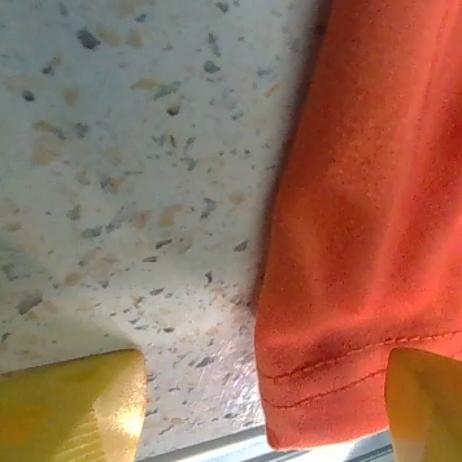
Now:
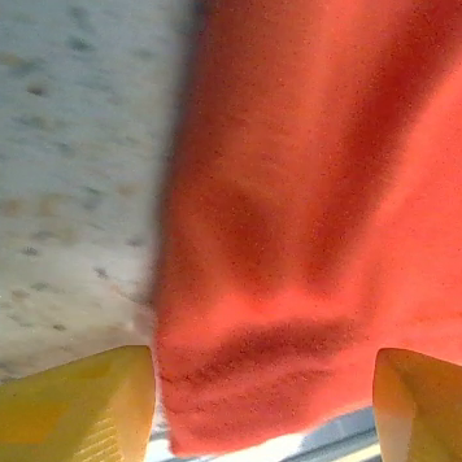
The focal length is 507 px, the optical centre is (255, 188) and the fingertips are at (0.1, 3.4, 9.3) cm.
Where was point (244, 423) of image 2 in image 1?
[339, 416]
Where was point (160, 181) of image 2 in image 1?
[266, 189]
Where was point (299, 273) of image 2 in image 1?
[387, 272]
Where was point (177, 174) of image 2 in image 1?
[282, 182]
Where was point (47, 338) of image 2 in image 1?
[156, 339]
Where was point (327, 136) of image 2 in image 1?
[421, 139]
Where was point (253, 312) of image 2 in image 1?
[344, 310]
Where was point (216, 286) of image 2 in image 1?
[311, 286]
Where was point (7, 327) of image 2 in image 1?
[125, 330]
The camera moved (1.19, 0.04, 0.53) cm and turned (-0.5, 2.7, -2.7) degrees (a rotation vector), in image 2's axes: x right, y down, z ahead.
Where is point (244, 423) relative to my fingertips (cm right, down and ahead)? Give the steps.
Same point in image 1: (339, 416)
Lens distortion: small
Without the rotation = (339, 416) rotated by (0.5, -2.7, 2.7) degrees = (304, 412)
Disparity in x = 304 - 244 = 60 px
Pixels from centre = 304 - 255 = 49 px
Depth = (focal length · move right - pixels from centre · move ahead) / disparity = (507 · 1.19 - 49 · 0.53) / 60 = (603.33 - 25.97) / 60 = 577.36 / 60 = 9.6 cm
Right of the camera = (x - centre x) · depth / focal length = (244 - 255) · 9.6 / 507 = -0.2 cm
Down from the camera = (y - centre y) · depth / focal length = (423 - 188) · 9.6 / 507 = 4.4 cm
From the fingertips = (right, down, depth) - fingertips = (-0.2, 4.4, 9.6) - (0.1, 3.4, 9.3) = (-0.3, 1.0, 0.3) cm
Between the fingers? maybe
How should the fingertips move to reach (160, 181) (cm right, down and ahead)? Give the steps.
Same point in image 1: (266, 189)
Lens distortion: small
Without the rotation = (266, 189) rotated by (0.5, -2.7, 2.7) degrees = (242, 185)
Disparity in x = 242 - 160 = 82 px
Pixels from centre = 242 - 255 = -13 px
Depth = (focal length · move right - pixels from centre · move ahead) / disparity = (507 · 1.19 - (-13) · 0.53) / 82 = (603.33 - (-6.89)) / 82 = 610.22 / 82 = 7.4 cm
Right of the camera = (x - centre x) · depth / focal length = (160 - 255) · 7.4 / 507 = -1.4 cm
Down from the camera = (y - centre y) · depth / focal length = (181 - 188) · 7.4 / 507 = -0.1 cm
From the fingertips = (right, down, depth) - fingertips = (-1.4, -0.1, 7.4) - (0.1, 3.4, 9.3) = (-1.5, -3.5, -1.9) cm
Between the fingers? no
